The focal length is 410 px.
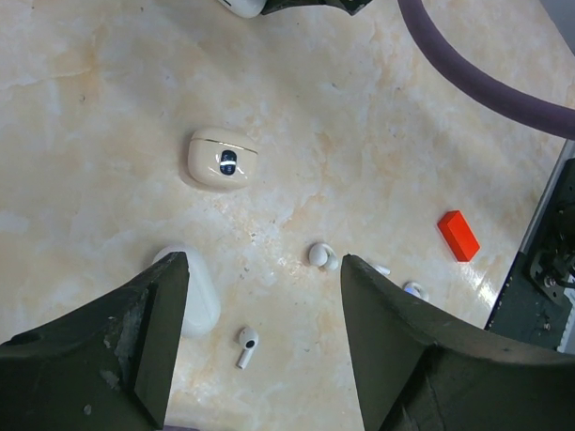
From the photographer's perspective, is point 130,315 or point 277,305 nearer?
point 130,315

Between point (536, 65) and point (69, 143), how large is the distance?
0.59m

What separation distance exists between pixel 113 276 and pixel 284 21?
0.26 metres

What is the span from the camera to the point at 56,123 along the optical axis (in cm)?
26.4

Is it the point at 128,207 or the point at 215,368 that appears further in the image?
the point at 215,368

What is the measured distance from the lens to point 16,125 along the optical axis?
0.25 meters

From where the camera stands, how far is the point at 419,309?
9.5cm

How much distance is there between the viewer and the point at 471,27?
1.646ft

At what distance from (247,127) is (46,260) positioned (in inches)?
7.12

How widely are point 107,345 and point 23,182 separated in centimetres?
22.9

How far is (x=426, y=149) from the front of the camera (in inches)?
17.36

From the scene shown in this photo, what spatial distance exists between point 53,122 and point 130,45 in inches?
3.23

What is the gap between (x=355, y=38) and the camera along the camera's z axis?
0.41 meters

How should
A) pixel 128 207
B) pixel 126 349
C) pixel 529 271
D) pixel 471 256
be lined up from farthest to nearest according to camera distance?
pixel 529 271, pixel 471 256, pixel 128 207, pixel 126 349

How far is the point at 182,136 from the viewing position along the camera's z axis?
308 mm

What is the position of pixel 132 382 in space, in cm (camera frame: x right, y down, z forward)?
(-3.5, 3.7, 8.8)

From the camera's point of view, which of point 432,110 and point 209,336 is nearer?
point 209,336

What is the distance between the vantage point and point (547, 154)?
554mm

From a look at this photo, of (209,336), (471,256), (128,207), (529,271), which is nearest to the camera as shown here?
(128,207)

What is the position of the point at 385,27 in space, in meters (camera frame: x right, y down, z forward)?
(0.102, -0.197, 0.429)

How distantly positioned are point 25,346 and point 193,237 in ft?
0.80

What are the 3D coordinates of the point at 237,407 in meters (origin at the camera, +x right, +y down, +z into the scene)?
(-0.039, 0.148, 0.309)

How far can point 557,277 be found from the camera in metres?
0.51
